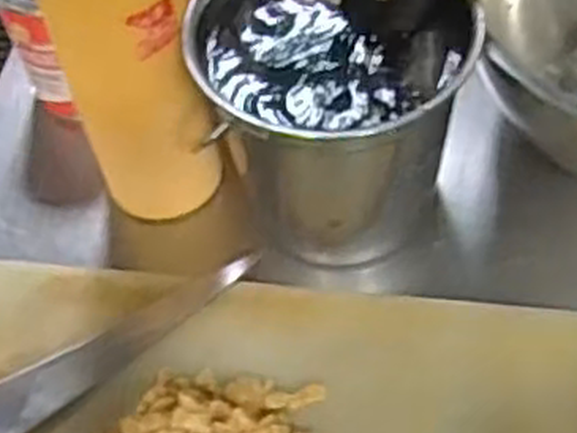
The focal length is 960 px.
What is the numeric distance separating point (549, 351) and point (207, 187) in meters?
0.247

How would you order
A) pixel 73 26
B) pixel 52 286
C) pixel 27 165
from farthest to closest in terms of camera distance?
1. pixel 27 165
2. pixel 52 286
3. pixel 73 26

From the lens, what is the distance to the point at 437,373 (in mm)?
533

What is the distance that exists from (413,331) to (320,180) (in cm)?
10.2

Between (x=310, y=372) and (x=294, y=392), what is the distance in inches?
0.81

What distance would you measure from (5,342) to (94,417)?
0.260ft

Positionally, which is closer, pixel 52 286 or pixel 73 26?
pixel 73 26

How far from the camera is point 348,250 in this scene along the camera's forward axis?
23.95 inches

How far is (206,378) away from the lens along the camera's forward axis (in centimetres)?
54.6

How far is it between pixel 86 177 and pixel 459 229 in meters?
0.255

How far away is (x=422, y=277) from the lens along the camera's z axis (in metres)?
0.616

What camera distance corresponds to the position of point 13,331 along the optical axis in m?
0.578

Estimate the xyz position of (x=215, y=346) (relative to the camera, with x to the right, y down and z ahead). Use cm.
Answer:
(-4.3, 7.6, 56.5)

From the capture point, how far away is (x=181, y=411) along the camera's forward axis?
491mm

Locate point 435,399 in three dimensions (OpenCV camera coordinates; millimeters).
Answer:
(80, 100, 525)

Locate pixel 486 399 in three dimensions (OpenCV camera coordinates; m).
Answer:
(0.107, 0.098, 0.518)

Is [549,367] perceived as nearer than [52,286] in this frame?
Yes

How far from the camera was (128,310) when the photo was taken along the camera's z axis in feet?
1.926

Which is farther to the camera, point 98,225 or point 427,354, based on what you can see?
point 98,225

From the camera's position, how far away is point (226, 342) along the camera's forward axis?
1.861ft

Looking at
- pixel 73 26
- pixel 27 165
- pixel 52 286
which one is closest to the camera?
pixel 73 26

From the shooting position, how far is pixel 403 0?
541 mm

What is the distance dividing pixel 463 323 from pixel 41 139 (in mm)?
329
